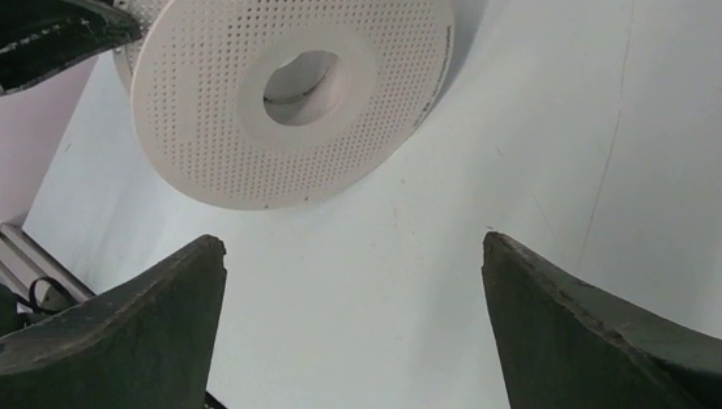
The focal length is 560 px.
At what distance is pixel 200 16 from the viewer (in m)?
0.264

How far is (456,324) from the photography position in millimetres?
342

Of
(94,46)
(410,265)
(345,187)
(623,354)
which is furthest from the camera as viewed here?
(345,187)

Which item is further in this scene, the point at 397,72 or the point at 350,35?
the point at 397,72

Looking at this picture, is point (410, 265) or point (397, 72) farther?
point (410, 265)

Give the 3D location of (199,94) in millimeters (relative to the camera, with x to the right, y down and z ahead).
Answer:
(-85, -57, 290)

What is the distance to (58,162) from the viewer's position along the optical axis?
0.717 meters

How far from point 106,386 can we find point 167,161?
0.247 metres

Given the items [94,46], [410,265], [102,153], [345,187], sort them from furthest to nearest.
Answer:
1. [102,153]
2. [345,187]
3. [410,265]
4. [94,46]

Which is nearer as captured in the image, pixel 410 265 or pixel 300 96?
pixel 300 96

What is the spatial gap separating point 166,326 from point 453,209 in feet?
0.911

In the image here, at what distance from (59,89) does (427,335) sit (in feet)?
2.196

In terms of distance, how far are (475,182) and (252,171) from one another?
14.1 centimetres

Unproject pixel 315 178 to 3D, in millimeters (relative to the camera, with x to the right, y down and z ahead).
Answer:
(-31, -18, 382)

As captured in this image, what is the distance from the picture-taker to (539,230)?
32.7 centimetres

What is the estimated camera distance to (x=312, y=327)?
405 millimetres

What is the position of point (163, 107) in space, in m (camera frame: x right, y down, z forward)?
(-0.102, -0.050, 0.286)

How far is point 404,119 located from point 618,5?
14.8cm

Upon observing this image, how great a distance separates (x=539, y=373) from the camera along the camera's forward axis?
106 mm

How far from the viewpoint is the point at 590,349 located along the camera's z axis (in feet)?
0.273

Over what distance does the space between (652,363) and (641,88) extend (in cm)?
28.7

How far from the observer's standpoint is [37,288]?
64.3 centimetres

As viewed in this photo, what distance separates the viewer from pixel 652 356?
0.236 feet
